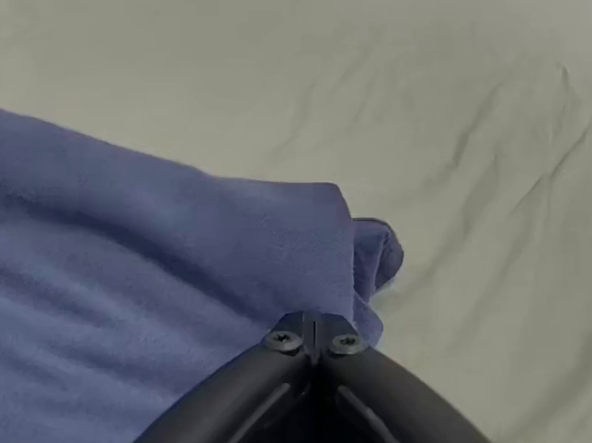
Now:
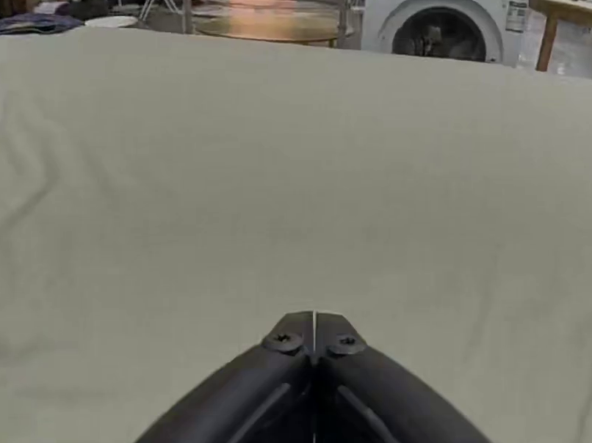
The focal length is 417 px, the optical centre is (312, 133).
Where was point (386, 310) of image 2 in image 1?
[263, 57]
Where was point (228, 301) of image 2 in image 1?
[117, 58]
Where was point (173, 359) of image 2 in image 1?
[58, 95]
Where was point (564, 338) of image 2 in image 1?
[448, 85]
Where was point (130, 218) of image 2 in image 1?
[46, 25]
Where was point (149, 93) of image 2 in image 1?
out of view
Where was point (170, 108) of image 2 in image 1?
out of view
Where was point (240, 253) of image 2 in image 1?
[137, 32]
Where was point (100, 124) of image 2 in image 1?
out of view
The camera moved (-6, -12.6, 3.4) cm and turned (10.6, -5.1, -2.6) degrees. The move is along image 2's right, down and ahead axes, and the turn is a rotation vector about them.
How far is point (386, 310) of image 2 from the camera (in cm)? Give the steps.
In image 1: (263, 57)
Lens distortion: too large to triangulate
Depth ~ 27.6 cm
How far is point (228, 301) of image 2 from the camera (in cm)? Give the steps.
In image 1: (117, 58)
Lens distortion: too large to triangulate
Depth ~ 27.6 cm
